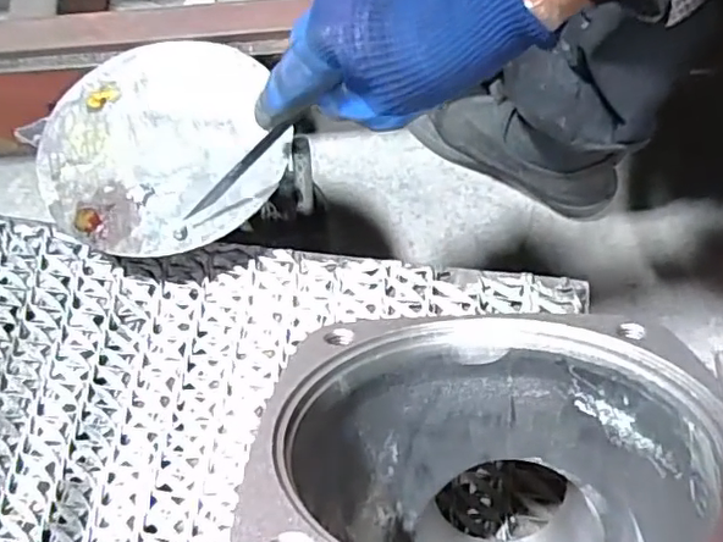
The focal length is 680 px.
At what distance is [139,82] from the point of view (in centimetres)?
47.7

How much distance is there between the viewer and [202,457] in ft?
1.36

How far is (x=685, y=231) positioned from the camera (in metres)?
0.65

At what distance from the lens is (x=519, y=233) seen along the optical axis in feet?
2.20

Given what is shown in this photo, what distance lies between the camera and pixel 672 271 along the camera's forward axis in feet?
2.08

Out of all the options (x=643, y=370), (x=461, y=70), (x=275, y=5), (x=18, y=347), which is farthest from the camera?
(x=275, y=5)

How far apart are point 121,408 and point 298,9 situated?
404 millimetres

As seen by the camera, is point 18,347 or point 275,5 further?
point 275,5

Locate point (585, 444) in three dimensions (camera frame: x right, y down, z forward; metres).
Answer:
(0.094, 0.073, 0.280)

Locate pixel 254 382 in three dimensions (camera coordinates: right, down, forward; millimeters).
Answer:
(-67, 71, 433)

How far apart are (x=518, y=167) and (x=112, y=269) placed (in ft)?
1.22

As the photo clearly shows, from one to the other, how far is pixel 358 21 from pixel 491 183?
395mm

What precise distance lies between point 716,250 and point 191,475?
0.52m

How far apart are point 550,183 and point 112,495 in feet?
1.47

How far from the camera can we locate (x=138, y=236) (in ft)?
1.40

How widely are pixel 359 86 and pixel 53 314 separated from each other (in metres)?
0.27

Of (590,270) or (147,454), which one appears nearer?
(147,454)

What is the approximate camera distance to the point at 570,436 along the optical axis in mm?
283

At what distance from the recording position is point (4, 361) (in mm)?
453

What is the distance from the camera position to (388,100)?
33.4cm

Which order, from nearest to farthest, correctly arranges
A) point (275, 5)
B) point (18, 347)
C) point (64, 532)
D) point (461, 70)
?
point (461, 70)
point (64, 532)
point (18, 347)
point (275, 5)

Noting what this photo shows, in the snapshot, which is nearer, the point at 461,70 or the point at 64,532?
the point at 461,70

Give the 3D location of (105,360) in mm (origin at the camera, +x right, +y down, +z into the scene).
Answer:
(-165, 58, 448)
